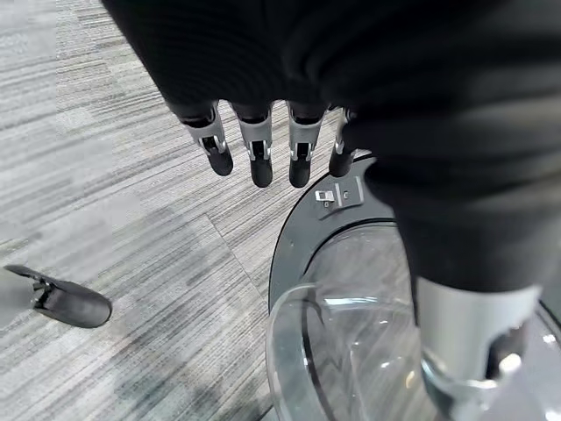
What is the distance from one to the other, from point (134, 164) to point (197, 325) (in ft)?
1.149

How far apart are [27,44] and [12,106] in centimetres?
12.5

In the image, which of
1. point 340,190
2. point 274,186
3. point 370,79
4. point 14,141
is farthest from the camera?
point 274,186

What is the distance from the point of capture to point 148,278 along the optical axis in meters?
0.533

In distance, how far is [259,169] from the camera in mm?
205

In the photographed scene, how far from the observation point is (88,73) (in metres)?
0.532

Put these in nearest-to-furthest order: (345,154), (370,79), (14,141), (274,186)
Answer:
(370,79), (345,154), (14,141), (274,186)

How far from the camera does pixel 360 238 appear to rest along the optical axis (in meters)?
0.264

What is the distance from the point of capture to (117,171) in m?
0.533

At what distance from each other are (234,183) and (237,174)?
2.4 cm

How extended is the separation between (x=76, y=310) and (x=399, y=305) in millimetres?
497

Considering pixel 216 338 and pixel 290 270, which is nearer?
pixel 290 270

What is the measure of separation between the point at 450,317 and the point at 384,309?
19.5 centimetres

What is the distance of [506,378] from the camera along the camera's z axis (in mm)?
67

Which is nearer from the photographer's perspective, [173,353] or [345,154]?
[345,154]

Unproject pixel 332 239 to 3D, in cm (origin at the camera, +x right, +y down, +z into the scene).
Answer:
(4.9, 1.6, 29.2)

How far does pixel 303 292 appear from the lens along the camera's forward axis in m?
0.311

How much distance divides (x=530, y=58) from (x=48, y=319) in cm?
62.6

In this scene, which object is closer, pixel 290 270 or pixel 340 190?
pixel 340 190

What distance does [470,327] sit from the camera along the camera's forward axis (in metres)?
0.062

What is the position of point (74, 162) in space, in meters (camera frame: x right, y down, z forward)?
(-0.389, -0.114, 0.503)

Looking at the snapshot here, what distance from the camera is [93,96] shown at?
1.745 ft

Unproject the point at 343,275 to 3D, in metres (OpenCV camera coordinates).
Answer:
(0.057, 0.052, 0.279)
